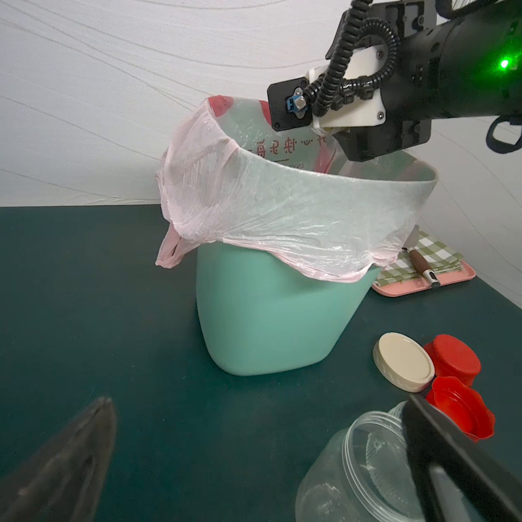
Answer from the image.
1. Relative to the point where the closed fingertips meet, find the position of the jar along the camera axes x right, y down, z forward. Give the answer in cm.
(6.5, 9.4, 9.7)
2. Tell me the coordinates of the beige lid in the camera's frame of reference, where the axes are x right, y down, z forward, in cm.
(20.4, 14.2, 41.0)
